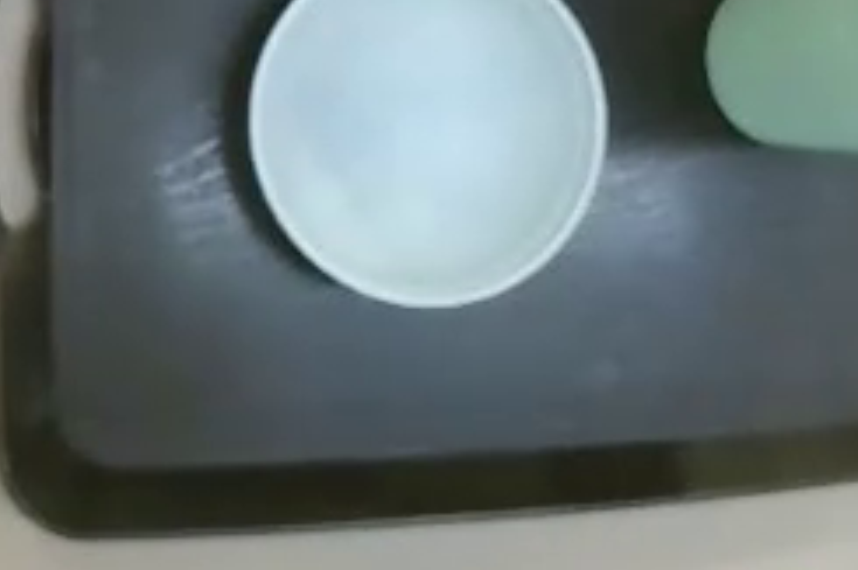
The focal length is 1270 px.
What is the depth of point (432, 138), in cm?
44.4
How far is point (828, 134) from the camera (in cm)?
43.6
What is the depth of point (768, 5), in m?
0.451
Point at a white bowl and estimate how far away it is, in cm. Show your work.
Position in the image: (429, 89)
Edge pixels: (250, 122), (604, 122)
Size in pixels = 604 − 250 = 354 px
Physical size ≈ 12.5 cm
Distance from the camera = focal length × physical size ÷ size in pixels = 1270 × 12.5 ÷ 354 = 44.8 cm
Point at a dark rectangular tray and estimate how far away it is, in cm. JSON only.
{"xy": [754, 319], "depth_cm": 51.2}
